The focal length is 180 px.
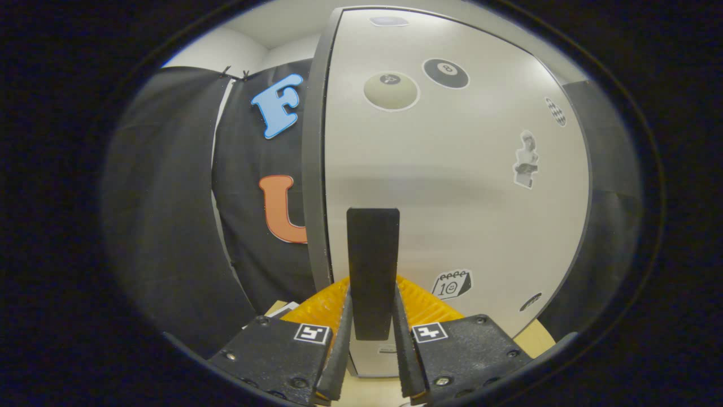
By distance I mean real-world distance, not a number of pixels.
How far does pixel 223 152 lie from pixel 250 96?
0.42m

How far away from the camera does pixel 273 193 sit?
799 mm

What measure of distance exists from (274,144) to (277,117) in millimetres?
174

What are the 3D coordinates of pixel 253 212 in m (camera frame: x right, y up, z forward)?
(-0.573, -0.011, 0.813)

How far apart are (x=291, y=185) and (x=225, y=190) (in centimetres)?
42.4

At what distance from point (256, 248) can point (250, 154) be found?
564mm

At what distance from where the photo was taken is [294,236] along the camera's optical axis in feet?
2.67

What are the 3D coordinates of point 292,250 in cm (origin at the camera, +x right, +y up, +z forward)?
(-35.8, -22.0, 82.4)

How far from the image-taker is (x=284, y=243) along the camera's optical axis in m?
0.82

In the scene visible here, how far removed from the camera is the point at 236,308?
0.77 m

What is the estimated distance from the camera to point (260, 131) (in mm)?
765

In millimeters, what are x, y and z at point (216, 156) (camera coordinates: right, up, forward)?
(-854, 354, 739)

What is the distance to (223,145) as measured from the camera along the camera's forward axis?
74.3 centimetres

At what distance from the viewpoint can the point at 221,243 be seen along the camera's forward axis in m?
0.78

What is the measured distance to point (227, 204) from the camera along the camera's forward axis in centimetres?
79.8

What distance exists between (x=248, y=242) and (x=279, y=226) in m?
0.23

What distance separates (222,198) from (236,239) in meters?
0.28

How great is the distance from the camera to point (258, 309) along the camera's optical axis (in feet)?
2.84
